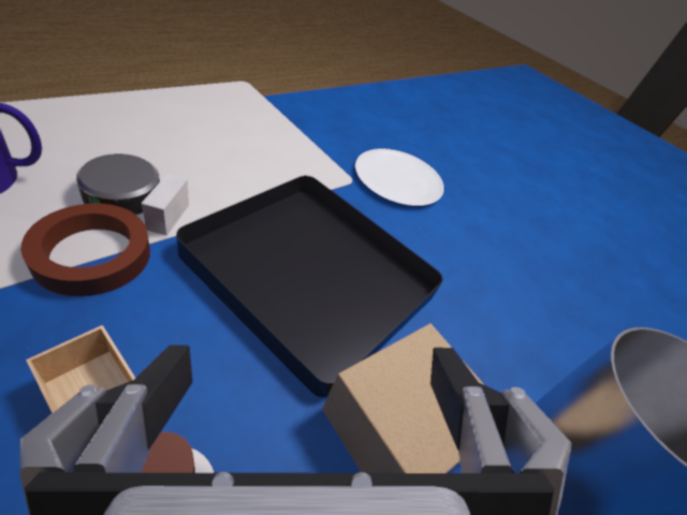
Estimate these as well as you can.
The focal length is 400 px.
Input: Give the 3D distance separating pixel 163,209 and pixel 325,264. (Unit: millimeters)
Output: 189 millimeters
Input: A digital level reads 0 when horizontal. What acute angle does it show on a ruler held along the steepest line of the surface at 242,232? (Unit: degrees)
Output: 0°
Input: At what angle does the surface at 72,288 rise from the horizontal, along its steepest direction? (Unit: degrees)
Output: 90°
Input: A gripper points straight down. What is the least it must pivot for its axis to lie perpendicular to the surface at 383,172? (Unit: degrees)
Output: 0°
